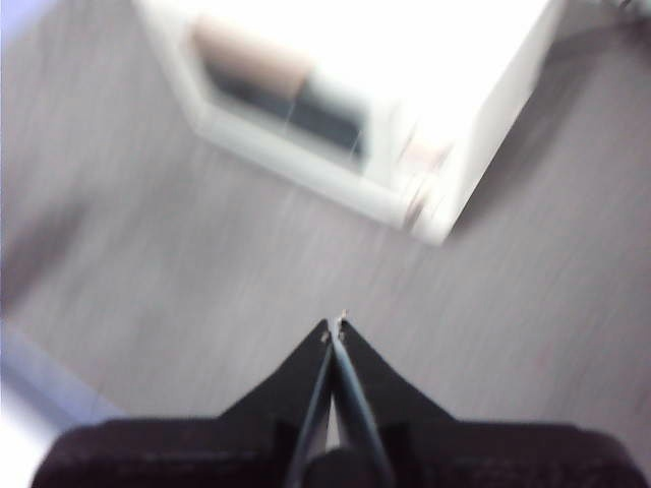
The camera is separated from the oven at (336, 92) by 16.0 inches.
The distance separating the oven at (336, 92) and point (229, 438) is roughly 15.2 inches.
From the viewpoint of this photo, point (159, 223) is 22.5 inches away.
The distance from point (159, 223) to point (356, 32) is 13.3 inches.
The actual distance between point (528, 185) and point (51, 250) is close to 22.9 inches.
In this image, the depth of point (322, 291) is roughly 19.8 inches.
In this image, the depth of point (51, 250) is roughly 22.4 inches.
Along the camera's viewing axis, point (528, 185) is 21.3 inches out.
